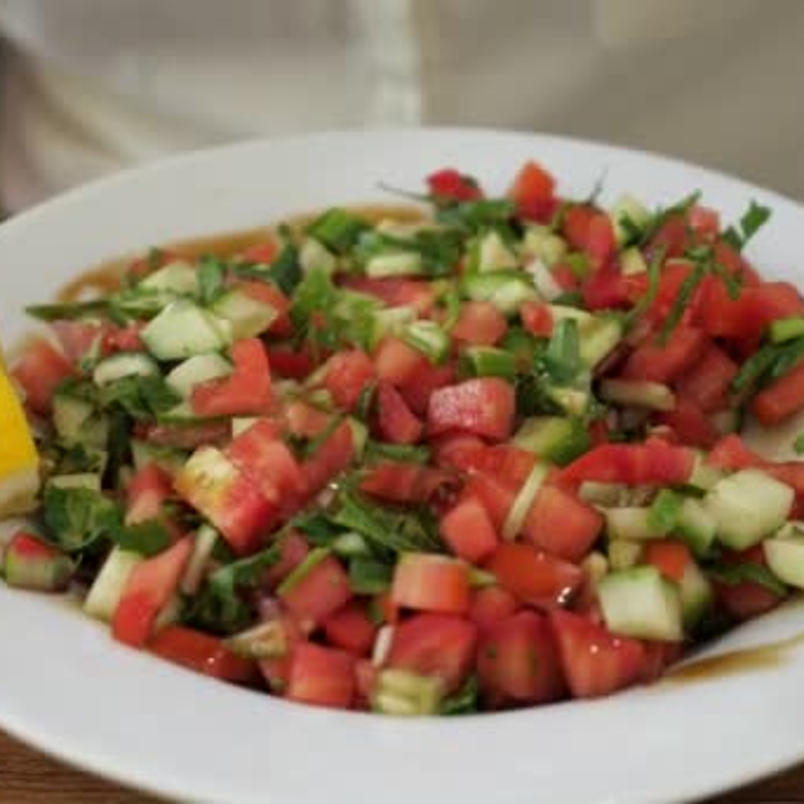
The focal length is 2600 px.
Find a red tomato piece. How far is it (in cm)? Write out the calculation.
Position in the image: (633, 464)
Endpoints: (563, 471), (694, 461)
Size in the image = sqrt((694 - 563)^2 + (471 - 461)^2) = 131 px
True size: about 2.7 cm
Depth = focal length * true size / size in the image = 2600 * 2.7 / 131 = 53.6 cm
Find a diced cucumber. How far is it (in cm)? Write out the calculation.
Position in the image: (748, 506)
Endpoints: (715, 520), (791, 490)
Size in the image = sqrt((791 - 715)^2 + (520 - 490)^2) = 82 px
True size: about 1.7 cm
Depth = focal length * true size / size in the image = 2600 * 1.7 / 82 = 53.9 cm
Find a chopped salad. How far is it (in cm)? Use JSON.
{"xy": [443, 452], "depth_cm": 55.1}
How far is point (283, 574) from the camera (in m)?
0.525
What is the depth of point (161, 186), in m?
0.657
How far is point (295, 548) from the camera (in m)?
0.527
